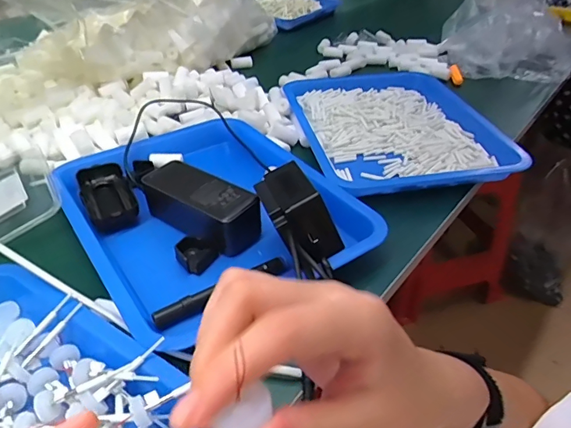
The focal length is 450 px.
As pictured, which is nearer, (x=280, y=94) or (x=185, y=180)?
(x=185, y=180)

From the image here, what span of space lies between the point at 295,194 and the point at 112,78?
47.2cm

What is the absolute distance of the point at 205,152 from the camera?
0.640 metres

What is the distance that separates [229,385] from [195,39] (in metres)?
0.718

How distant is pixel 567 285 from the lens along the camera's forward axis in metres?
1.433

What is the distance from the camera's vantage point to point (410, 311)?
136.0 centimetres

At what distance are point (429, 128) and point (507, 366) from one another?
1.096 meters

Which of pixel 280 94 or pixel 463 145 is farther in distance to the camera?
pixel 280 94

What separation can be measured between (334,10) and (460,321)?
0.995m

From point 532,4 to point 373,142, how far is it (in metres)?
0.516

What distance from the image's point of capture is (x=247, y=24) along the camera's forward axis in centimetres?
87.8

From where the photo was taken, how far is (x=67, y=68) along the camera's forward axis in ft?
2.410

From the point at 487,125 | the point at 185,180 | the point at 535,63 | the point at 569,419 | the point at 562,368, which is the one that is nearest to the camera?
the point at 569,419

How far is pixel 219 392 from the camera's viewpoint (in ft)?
0.468

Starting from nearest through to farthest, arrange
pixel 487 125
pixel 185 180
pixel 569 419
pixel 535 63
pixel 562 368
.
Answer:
pixel 569 419, pixel 185 180, pixel 487 125, pixel 535 63, pixel 562 368

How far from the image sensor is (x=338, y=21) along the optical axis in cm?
125.2

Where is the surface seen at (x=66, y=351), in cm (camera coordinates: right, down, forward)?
(-17.1, 10.7, 35.4)

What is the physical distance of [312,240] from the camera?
0.412 m

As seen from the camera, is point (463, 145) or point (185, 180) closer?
point (185, 180)

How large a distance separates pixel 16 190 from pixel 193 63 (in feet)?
1.258

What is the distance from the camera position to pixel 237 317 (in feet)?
0.546

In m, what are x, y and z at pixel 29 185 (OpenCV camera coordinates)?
(-0.290, -0.033, 0.515)

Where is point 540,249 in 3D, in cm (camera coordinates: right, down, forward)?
(79.3, 11.1, 140.7)
